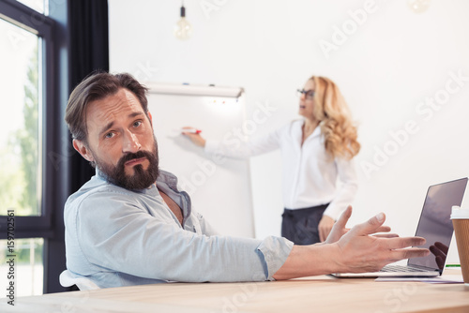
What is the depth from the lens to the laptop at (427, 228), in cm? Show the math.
Edges: (355, 278), (467, 177)
Physical span parallel to the image plane ≈ 39.6 cm
Span in the image = √((467 − 355)² + (278 − 177)²) = 151 px
Focal length ≈ 490 px
Depth = focal length × physical span / span in the image = 490 × 39.6 / 151 = 128.5 cm
